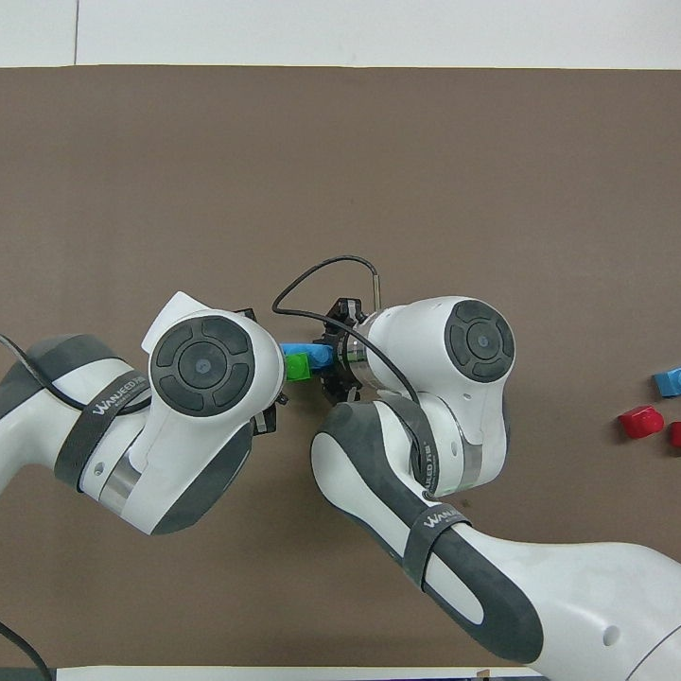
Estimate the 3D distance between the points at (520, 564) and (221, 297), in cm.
56.5
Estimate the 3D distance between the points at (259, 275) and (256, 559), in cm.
36.9
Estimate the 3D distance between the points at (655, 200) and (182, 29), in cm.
69.8
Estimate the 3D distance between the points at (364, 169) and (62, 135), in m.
0.41
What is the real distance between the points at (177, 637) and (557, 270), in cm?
68.5
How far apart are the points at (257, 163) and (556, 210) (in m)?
0.41
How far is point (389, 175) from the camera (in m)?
0.89
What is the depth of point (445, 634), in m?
0.82
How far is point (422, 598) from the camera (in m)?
0.82
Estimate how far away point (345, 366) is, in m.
0.70
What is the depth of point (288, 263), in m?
0.87
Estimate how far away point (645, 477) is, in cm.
84.0
